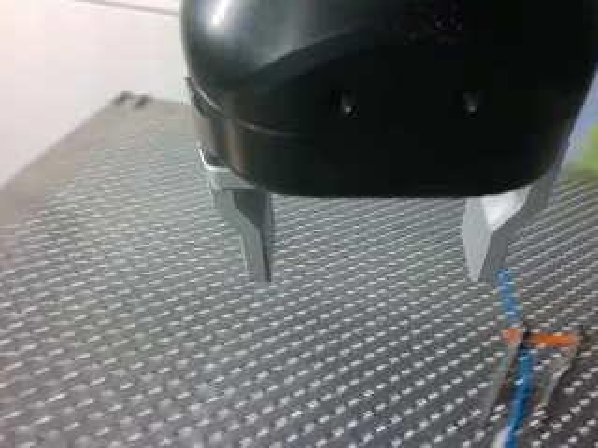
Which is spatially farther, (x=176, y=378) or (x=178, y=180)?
(x=178, y=180)

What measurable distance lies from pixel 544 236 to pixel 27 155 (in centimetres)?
135.1

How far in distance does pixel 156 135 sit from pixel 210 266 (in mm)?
311

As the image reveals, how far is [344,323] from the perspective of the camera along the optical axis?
48.7cm

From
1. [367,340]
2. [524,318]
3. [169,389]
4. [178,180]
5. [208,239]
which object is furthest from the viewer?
[178,180]

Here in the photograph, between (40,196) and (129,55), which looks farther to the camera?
(129,55)

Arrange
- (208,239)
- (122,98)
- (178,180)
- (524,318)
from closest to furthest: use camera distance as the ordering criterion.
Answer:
(524,318)
(208,239)
(178,180)
(122,98)

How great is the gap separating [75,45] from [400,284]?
111.4 centimetres

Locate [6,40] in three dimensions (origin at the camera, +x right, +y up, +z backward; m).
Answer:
(-0.677, 0.426, -1.371)

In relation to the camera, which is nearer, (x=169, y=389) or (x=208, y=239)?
(x=169, y=389)

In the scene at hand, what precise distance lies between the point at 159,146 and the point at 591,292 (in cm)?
53.9

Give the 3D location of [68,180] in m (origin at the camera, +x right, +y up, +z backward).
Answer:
(-0.255, 0.048, -0.646)

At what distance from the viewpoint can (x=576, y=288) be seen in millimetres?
566

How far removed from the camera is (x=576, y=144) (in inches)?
34.85

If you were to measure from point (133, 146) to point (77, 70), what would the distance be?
756 millimetres

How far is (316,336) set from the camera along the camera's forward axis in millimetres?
467

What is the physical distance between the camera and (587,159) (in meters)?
0.879

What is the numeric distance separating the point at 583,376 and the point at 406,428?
0.573 ft

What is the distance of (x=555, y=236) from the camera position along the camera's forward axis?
654 millimetres

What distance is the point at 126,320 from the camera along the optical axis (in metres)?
0.463

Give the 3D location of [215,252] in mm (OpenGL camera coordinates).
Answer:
(-81, -28, -557)

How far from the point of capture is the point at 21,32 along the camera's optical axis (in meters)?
1.356

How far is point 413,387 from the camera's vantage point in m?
0.428
